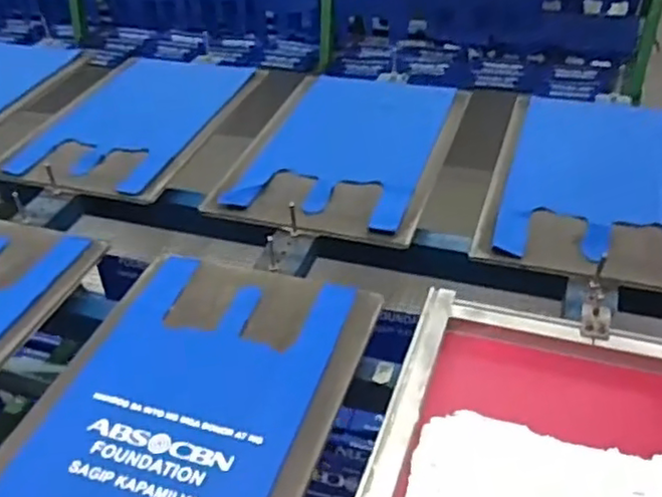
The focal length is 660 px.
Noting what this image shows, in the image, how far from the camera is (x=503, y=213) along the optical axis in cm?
123.3

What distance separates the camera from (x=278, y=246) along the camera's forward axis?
117.6 cm

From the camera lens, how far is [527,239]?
114.5 centimetres

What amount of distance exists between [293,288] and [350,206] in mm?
246

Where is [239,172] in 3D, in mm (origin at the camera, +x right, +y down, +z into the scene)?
(-186, -149, 1380)

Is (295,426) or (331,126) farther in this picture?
(331,126)

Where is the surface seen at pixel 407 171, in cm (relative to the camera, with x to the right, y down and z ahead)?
(14.6, -14.3, 131.7)

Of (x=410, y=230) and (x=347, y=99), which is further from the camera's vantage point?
(x=347, y=99)

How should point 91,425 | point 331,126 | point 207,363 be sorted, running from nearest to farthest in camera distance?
point 91,425, point 207,363, point 331,126

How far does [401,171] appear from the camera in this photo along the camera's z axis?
1322mm

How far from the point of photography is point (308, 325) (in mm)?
986

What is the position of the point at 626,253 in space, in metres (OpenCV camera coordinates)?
(0.475, 0.012, 1.093)

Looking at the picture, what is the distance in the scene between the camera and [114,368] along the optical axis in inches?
36.84

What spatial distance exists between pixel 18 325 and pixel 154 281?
22.5 centimetres

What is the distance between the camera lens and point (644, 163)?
1.352 m

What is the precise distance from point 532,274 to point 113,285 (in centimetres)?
104.9

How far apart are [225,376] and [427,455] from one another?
12.17 inches

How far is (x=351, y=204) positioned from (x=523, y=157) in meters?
0.421

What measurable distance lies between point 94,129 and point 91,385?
30.42 inches

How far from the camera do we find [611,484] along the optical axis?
0.760 m

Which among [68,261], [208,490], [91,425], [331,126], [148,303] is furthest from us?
[331,126]

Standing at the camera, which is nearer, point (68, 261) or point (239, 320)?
point (239, 320)

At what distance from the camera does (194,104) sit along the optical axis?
1613 mm
